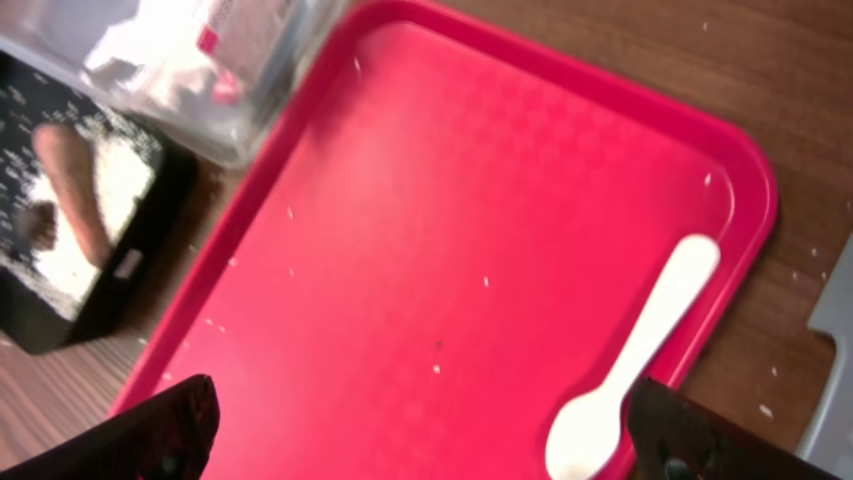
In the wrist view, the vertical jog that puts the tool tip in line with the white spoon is 12.6cm down.
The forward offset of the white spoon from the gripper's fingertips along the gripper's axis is 10.2cm.
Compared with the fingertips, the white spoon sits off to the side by 9.0cm to the right.
